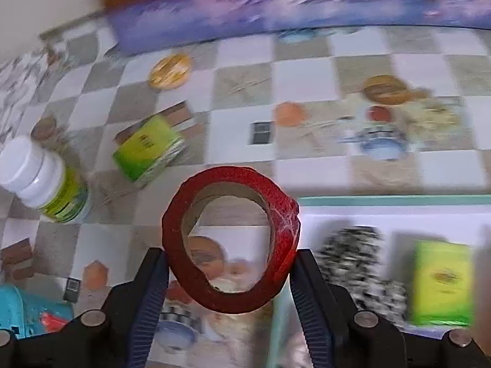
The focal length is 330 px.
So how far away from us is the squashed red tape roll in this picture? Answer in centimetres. 12.6
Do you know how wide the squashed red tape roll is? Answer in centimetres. 5.1
